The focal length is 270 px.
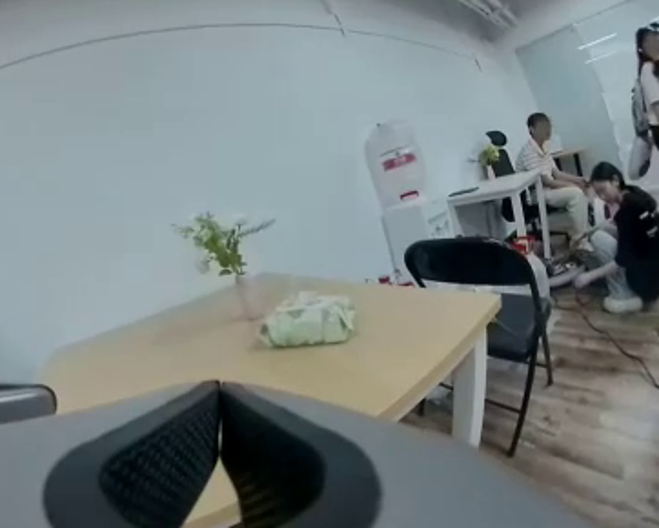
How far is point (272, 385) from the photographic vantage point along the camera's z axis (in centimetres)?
39.6

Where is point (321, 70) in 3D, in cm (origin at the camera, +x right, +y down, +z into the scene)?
(2.2, -120.2, 154.1)

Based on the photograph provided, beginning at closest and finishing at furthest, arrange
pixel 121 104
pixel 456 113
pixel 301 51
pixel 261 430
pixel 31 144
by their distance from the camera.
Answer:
pixel 261 430 < pixel 31 144 < pixel 121 104 < pixel 301 51 < pixel 456 113

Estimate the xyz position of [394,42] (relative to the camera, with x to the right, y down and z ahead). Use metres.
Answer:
(0.670, -1.806, 2.025)

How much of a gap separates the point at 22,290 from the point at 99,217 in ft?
1.466

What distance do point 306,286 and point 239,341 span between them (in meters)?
0.341

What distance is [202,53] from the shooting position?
108.3 cm

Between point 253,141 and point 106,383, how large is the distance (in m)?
1.214

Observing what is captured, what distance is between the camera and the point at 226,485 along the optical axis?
0.222 m

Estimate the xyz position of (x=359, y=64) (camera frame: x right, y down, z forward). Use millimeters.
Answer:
(297, -1379, 1750)

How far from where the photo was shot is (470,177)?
8.251 feet

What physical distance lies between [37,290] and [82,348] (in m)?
0.331

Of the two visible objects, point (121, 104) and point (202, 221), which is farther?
point (121, 104)

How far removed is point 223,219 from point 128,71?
106.4 centimetres

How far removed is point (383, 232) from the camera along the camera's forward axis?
1.784 meters

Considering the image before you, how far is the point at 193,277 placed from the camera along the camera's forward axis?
1.079 meters

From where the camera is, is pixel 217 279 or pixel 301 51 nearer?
pixel 217 279

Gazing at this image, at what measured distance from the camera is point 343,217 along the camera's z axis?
62.53 inches

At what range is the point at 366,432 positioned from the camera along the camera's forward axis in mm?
78

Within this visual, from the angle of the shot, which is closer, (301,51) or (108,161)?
(108,161)

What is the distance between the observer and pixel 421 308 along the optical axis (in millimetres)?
546

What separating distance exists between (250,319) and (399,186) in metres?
1.283

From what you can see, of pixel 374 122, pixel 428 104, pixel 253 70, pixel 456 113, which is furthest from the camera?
pixel 456 113
